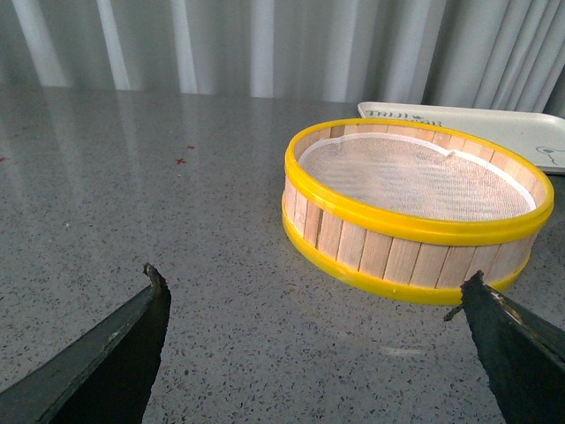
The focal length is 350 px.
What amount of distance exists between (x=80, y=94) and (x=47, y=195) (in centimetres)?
44.8

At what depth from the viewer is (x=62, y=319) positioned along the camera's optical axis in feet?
0.739

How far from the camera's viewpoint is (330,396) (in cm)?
18.9

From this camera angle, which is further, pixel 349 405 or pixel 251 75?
pixel 251 75

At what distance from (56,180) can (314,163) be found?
28.5 centimetres

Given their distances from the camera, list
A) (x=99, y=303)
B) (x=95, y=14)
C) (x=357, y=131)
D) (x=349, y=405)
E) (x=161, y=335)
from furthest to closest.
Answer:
(x=95, y=14) > (x=357, y=131) > (x=99, y=303) > (x=349, y=405) > (x=161, y=335)

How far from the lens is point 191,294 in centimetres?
24.8

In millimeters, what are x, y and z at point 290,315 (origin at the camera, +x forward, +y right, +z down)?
(236, 6, 66)

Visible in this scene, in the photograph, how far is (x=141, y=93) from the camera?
2.413 feet

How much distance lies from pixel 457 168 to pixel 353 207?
208 mm

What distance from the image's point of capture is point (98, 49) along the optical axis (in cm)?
70.7

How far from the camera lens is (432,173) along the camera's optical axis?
0.373 m

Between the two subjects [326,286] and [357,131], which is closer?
[326,286]

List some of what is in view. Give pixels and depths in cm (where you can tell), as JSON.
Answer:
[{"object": "steamer basket", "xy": [415, 212]}, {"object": "tray", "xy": [494, 128]}, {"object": "speckled grey table", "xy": [132, 194], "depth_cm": 36.7}]

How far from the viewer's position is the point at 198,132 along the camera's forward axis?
0.536 m

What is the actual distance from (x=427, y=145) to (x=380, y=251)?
0.706 feet

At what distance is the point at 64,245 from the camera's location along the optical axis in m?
0.291

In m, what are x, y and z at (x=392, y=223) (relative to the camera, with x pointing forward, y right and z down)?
(0.226, 0.071, 0.004)
